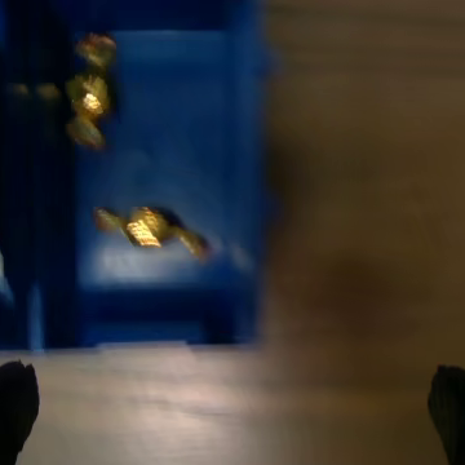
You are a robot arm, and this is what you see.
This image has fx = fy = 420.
> Would the gripper have to move left or right to meet the blue tray at (103, 291)?
Left.
> How far in the gripper's pointing direction does the gold-wrapped candy at (153, 226) lie beyond the fingertips?
12.2 cm.
> find the forward offset of the blue tray at (103, 291) from the fingertips along the gripper's axis
11.2 cm.
> How far should you strafe to line up with the gold-wrapped candy at (153, 226)?
4.7 cm left.
